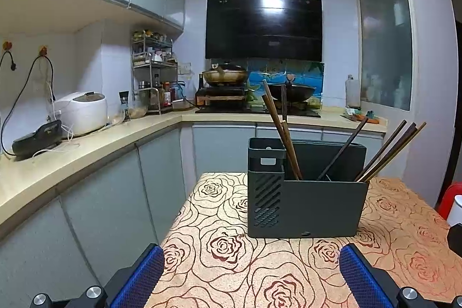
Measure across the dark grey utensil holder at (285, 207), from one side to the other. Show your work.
Actual size ≈ 17.1 cm
Edge pixels: (307, 237), (308, 141)
Size in pixels = sqrt((308 - 307)^2 + (237 - 141)^2) = 96 px
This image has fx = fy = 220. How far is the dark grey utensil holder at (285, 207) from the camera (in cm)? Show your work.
Depth = focal length * actual size / size in pixels = 220 * 17.1 / 96 = 39.2 cm
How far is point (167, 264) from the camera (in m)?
0.322
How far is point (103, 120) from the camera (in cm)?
91.7
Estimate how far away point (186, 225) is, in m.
0.420
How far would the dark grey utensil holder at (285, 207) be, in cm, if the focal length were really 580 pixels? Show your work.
Depth = focal length * actual size / size in pixels = 580 * 17.1 / 96 = 103.3 cm
